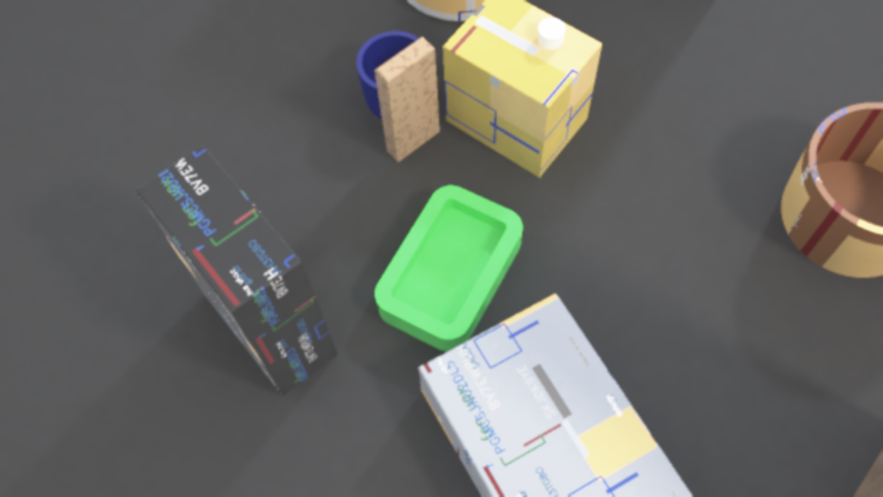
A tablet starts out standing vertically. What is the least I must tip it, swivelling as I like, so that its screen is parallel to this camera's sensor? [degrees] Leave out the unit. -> 64
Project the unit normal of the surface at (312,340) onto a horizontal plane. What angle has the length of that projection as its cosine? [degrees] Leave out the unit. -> 0
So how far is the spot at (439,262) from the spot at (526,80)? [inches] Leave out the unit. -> 4.0
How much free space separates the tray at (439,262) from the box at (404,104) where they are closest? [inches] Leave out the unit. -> 1.4
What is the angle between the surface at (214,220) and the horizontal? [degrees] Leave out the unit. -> 0
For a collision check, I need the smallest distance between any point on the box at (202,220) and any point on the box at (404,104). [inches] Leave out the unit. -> 3.7
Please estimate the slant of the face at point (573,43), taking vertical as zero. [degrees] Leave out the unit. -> 90
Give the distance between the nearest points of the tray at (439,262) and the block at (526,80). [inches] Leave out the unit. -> 1.4
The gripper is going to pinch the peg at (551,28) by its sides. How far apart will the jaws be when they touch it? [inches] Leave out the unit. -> 0.5
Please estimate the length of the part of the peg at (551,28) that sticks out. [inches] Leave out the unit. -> 0.3
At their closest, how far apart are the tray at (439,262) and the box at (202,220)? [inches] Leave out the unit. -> 1.2
